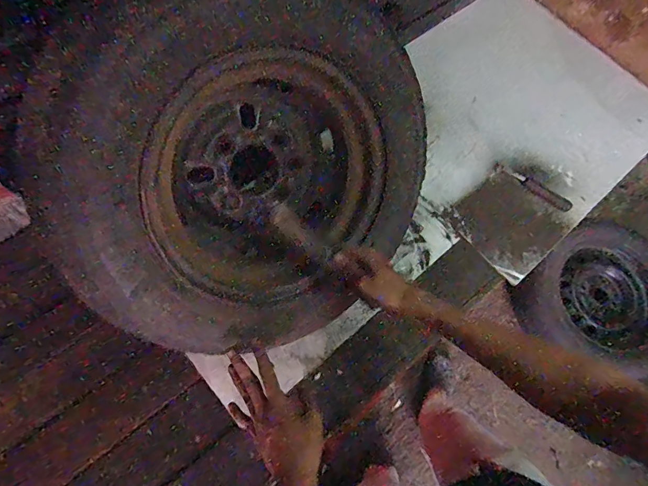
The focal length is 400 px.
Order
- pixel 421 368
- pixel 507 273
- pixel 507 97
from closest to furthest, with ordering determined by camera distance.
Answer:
pixel 421 368
pixel 507 273
pixel 507 97

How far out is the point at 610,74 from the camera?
33.13 inches

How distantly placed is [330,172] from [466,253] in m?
0.33

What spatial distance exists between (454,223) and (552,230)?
200mm

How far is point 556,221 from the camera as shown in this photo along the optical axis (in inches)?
30.59

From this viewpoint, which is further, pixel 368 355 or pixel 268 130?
pixel 368 355

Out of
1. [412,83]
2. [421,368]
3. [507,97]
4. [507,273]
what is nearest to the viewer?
[412,83]

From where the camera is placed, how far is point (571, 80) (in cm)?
84.1

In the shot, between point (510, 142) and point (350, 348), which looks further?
point (510, 142)

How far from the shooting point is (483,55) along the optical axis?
817 millimetres

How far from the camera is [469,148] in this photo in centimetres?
82.3

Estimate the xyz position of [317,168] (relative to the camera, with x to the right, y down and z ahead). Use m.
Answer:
(-0.009, -0.114, 0.621)

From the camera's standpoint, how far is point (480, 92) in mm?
828

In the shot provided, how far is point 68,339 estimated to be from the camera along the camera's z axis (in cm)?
75.5

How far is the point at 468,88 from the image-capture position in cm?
81.2

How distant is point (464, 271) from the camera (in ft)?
2.46

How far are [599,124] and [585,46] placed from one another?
18.1 centimetres

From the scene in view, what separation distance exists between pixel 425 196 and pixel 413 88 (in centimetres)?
27.9

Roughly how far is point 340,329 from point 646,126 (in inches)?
31.45

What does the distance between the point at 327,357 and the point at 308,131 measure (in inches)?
14.93

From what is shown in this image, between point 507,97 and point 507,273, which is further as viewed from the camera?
point 507,97

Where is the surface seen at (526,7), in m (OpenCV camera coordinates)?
(0.439, -0.511, 0.850)

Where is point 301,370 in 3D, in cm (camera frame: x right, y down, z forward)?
(-3.8, 21.7, 68.4)
